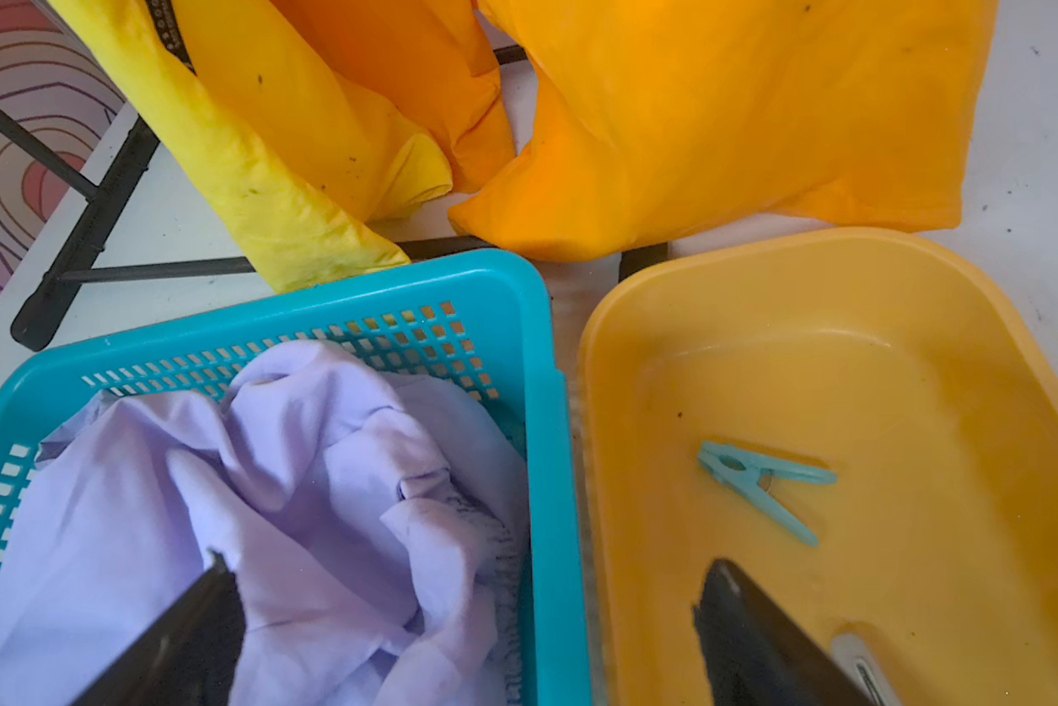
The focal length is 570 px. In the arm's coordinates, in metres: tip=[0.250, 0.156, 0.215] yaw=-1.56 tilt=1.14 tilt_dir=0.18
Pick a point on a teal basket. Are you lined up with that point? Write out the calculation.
Teal basket: at (559, 554)
Where the gripper would land if it went straight down: (610, 663)
Gap right in the picture ≈ -0.009 m
Gap up in the picture ≈ 0.027 m
Picture right, in the arm's axes = (cos(yaw), sin(yaw)) = (cos(-1.56), sin(-1.56)) = (0.011, -1.000)
Picture up, in the arm's axes = (-sin(yaw), cos(yaw)) = (1.000, 0.011)
Move = gap right * picture right + gap up * picture up = -0.009 * (0.011, -1.000) + 0.027 * (1.000, 0.011) = (0.027, 0.009) m
New position = tip + move = (0.250, 0.156) + (0.027, 0.009) = (0.277, 0.165) m
Length of the move = sqrt(0.027^2 + 0.009^2) = 0.028 m
Lined up (within 0.02 m)? 0.028 >= 0.02, so no
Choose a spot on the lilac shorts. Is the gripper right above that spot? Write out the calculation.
Lilac shorts: at (306, 509)
Where the gripper would land if it went straight down: (610, 663)
Gap right in the picture ≈ -0.128 m
Gap up in the picture ≈ 0.056 m
Picture right, in the arm's axes = (cos(yaw), sin(yaw)) = (cos(-1.56), sin(-1.56)) = (0.011, -1.000)
Picture up, in the arm's axes = (-sin(yaw), cos(yaw)) = (1.000, 0.011)
Move = gap right * picture right + gap up * picture up = -0.128 * (0.011, -1.000) + 0.056 * (1.000, 0.011) = (0.055, 0.129) m
New position = tip + move = (0.250, 0.156) + (0.055, 0.129) = (0.305, 0.285) m
Length of the move = sqrt(0.055^2 + 0.129^2) = 0.140 m
Lined up (within 0.02 m)? 0.140 >= 0.02, so no
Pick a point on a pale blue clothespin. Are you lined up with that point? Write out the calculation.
Pale blue clothespin: at (749, 472)
Where the gripper would land if it went straight down: (610, 663)
Gap right in the picture ≈ 0.065 m
Gap up in the picture ≈ 0.073 m
Picture right, in the arm's axes = (cos(yaw), sin(yaw)) = (cos(-1.56), sin(-1.56)) = (0.011, -1.000)
Picture up, in the arm's axes = (-sin(yaw), cos(yaw)) = (1.000, 0.011)
Move = gap right * picture right + gap up * picture up = 0.065 * (0.011, -1.000) + 0.073 * (1.000, 0.011) = (0.074, -0.064) m
New position = tip + move = (0.250, 0.156) + (0.074, -0.064) = (0.324, 0.092) m
Length of the move = sqrt(0.074^2 + (-0.064)^2) = 0.098 m
Lined up (within 0.02 m)? 0.098 >= 0.02, so no
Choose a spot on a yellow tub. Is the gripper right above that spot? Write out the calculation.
Yellow tub: at (1006, 335)
Where the gripper would land if it went straight down: (610, 663)
Gap right in the picture ≈ 0.161 m
Gap up in the picture ≈ 0.095 m
Picture right, in the arm's axes = (cos(yaw), sin(yaw)) = (cos(-1.56), sin(-1.56)) = (0.011, -1.000)
Picture up, in the arm's axes = (-sin(yaw), cos(yaw)) = (1.000, 0.011)
Move = gap right * picture right + gap up * picture up = 0.161 * (0.011, -1.000) + 0.095 * (1.000, 0.011) = (0.097, -0.160) m
New position = tip + move = (0.250, 0.156) + (0.097, -0.160) = (0.347, -0.004) m
Length of the move = sqrt(0.097^2 + (-0.160)^2) = 0.187 m
Lined up (within 0.02 m)? 0.187 >= 0.02, so no
